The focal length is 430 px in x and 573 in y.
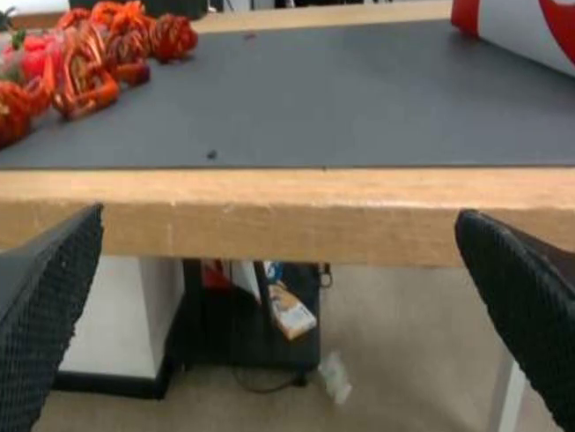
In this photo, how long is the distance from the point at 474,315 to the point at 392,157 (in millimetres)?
1328

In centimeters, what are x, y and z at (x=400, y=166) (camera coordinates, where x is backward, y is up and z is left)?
(-20.6, 1.7, -5.2)

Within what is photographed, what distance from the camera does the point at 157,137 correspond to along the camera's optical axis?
0.808 feet

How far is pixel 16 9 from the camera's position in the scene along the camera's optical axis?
79.6cm

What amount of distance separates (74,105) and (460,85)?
0.27 m

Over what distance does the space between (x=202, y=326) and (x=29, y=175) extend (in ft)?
3.49

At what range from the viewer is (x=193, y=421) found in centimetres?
108.0

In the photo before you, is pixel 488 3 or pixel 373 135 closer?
pixel 373 135

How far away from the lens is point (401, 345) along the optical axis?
1301 mm

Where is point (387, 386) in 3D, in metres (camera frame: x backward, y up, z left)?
(-1.187, -0.343, -0.260)

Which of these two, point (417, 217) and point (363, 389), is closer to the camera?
point (417, 217)

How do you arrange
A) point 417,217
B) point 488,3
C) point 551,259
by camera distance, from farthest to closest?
point 488,3, point 417,217, point 551,259

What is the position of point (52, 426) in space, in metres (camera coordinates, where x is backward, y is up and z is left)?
(-1.046, -0.407, 0.606)

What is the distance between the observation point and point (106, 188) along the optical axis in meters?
0.20

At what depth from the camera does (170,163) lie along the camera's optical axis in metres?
0.21

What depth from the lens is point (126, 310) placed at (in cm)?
104.9

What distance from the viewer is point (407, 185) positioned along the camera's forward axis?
0.632 feet

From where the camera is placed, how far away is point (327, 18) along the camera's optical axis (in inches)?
24.70

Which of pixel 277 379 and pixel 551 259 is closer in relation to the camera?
pixel 551 259

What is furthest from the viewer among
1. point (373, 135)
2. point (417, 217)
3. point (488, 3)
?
point (488, 3)

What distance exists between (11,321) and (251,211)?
0.12 meters

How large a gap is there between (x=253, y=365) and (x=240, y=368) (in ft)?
0.28

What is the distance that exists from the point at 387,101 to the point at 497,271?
0.620 feet
